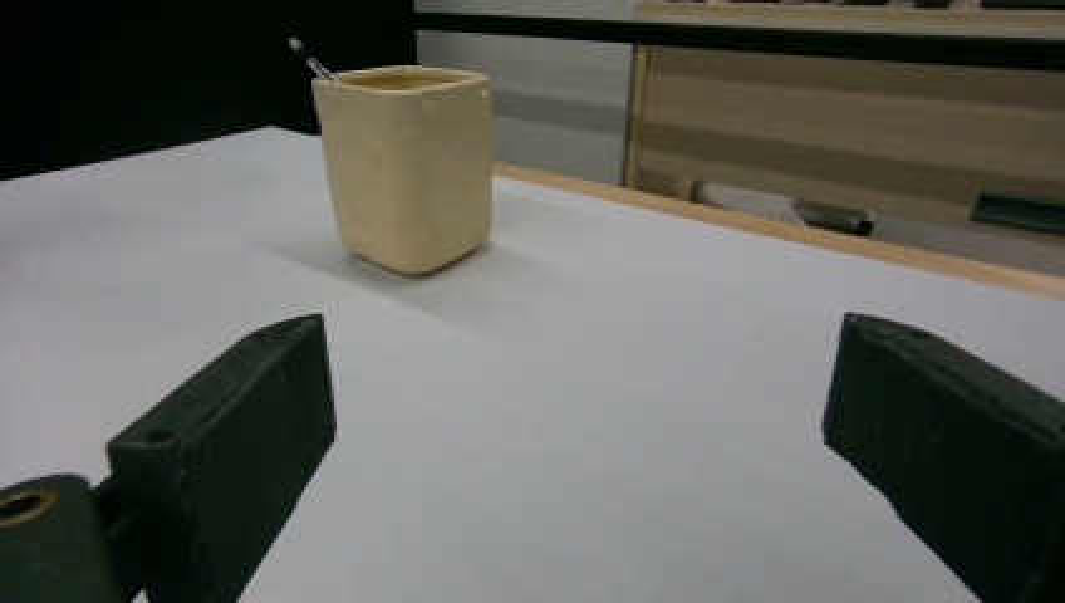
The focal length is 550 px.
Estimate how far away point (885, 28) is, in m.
1.021
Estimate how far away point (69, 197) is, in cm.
45.0
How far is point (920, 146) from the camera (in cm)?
115.8
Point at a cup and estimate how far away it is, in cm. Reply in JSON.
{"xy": [408, 164], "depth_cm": 29.0}
